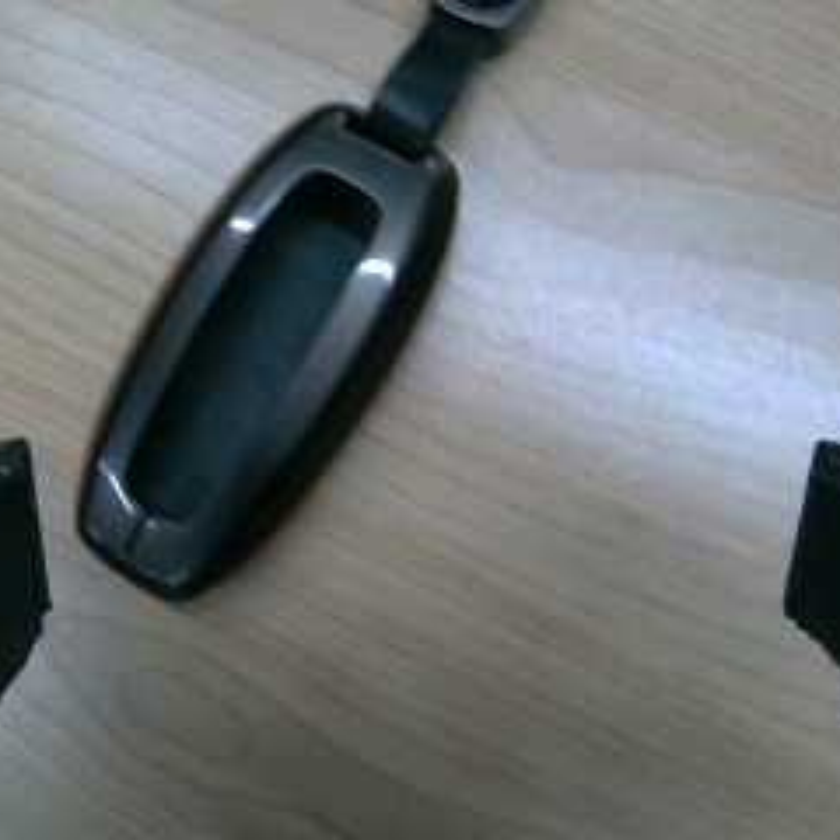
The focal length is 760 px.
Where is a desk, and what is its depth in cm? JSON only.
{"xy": [740, 264], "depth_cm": 13.3}
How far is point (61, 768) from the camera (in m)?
0.14
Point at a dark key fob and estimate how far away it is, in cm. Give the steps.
Position in the image: (281, 341)
Opposite edges: (211, 221), (408, 334)
Size in pixels = √((408 − 211)² + (334 − 221)²) = 227 px
Actual size ≈ 3.8 cm
Distance = focal length × actual size ÷ size in pixels = 760 × 3.8 ÷ 227 = 12.7 cm
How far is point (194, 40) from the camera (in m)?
0.15
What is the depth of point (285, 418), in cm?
12.2
